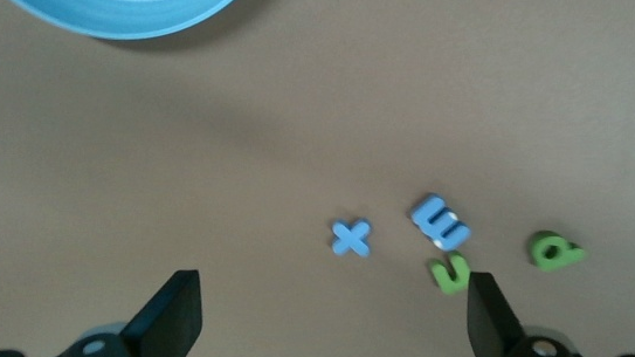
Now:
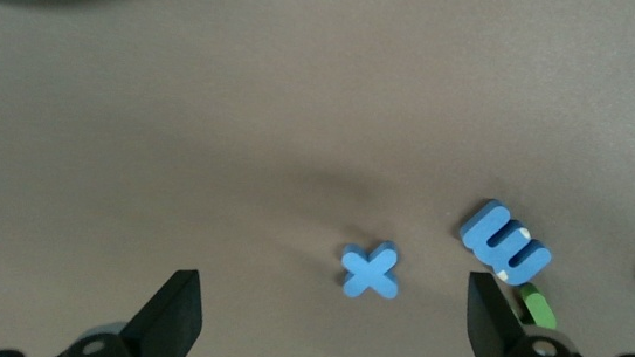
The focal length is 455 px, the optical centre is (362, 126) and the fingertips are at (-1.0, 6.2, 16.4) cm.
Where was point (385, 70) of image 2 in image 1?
[369, 105]
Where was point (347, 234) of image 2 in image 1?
[337, 212]
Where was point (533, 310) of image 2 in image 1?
[457, 268]
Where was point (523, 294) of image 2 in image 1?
[450, 256]
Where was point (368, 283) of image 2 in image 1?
[349, 245]
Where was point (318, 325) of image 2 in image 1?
[314, 274]
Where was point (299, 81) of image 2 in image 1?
[312, 109]
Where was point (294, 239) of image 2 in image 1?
[300, 213]
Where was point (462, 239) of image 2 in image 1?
[412, 218]
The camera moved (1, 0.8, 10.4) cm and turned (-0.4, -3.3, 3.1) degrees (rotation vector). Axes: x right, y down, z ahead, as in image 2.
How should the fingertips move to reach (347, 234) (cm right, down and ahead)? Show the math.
Same point in image 1: (337, 212)
Lens distortion: small
Without the rotation = (337, 212) rotated by (0.4, 3.3, -3.1) degrees = (368, 209)
Parallax in y = 209 - 234 = -25 px
Pixels from centre = 209 - 126 = 83 px
Depth = (focal length * move down - pixels from centre * move ahead) / parallax = (455 * 0.8 - 83 * 10.4) / (-25) = (364 - 863.2) / (-25) = -499.2 / (-25) = 20.0 cm
Right of the camera = (x - centre x) * depth / focal length = (347 - 362) * 20.0 / 455 = -0.7 cm
Down from the camera = (y - centre y) * depth / focal length = (234 - 126) * 20.0 / 455 = 4.7 cm
From the fingertips = (right, down, depth) - fingertips = (-0.7, 4.7, 20.0) - (-1.0, 6.2, 16.4) = (0.3, -1.5, 3.6) cm
Between the fingers? no
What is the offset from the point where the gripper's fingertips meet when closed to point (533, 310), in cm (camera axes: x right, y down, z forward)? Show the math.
Same point in image 1: (457, 268)
Lens distortion: small
Without the rotation = (457, 268) rotated by (0.4, 3.3, -3.1) degrees = (492, 260)
Parallax in y = 260 - 310 = -50 px
Pixels from centre = 260 - 126 = 134 px
Depth = (focal length * move down - pixels from centre * move ahead) / parallax = (455 * 0.8 - 134 * 10.4) / (-50) = (364 - 1393.6) / (-50) = -1029.6 / (-50) = 20.6 cm
Right of the camera = (x - centre x) * depth / focal length = (533 - 362) * 20.6 / 455 = 7.7 cm
Down from the camera = (y - centre y) * depth / focal length = (310 - 126) * 20.6 / 455 = 8.3 cm
From the fingertips = (right, down, depth) - fingertips = (7.7, 8.3, 20.6) - (-1.0, 6.2, 16.4) = (8.7, 2.1, 4.2) cm
Between the fingers? no
